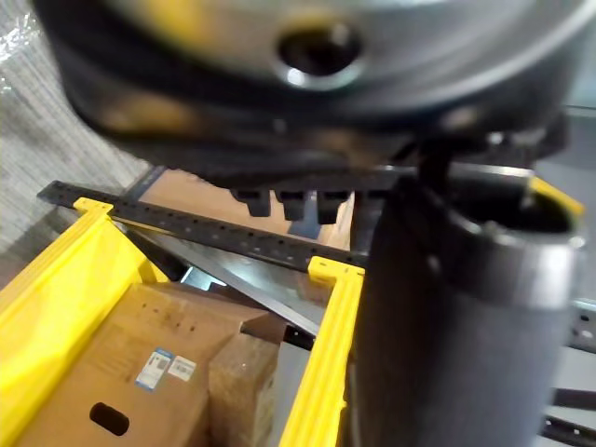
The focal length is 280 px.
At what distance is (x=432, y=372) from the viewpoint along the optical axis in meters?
0.05

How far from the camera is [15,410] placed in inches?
18.71

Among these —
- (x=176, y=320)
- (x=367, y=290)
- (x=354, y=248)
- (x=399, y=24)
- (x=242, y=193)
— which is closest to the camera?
(x=399, y=24)

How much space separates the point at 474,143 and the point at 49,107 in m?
0.86

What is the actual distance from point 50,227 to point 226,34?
0.85 metres

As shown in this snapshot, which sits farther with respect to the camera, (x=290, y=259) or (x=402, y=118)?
(x=290, y=259)

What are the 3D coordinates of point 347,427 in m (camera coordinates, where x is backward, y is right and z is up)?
(-0.078, 0.010, -0.052)

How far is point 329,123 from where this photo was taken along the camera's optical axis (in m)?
0.05

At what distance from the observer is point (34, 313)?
491 millimetres

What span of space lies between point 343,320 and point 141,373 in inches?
15.21

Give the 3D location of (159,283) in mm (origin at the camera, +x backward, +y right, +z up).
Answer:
(-640, -344, -96)

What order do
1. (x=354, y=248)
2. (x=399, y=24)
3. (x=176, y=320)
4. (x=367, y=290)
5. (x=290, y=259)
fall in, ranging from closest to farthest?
(x=399, y=24)
(x=367, y=290)
(x=354, y=248)
(x=290, y=259)
(x=176, y=320)

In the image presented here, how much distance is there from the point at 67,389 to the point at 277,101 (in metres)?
0.70

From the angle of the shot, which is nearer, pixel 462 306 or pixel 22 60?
pixel 462 306

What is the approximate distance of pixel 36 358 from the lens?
501 mm

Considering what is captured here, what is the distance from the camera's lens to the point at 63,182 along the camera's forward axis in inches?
24.92

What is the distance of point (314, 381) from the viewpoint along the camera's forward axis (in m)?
0.31

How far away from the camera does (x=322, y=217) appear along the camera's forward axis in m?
0.14

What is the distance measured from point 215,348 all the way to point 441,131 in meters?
0.51

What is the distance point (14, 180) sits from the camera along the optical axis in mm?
576

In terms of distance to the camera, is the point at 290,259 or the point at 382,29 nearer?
the point at 382,29

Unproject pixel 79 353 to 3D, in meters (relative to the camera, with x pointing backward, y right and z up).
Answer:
(-0.558, -0.461, -0.223)

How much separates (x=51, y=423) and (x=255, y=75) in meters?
0.71
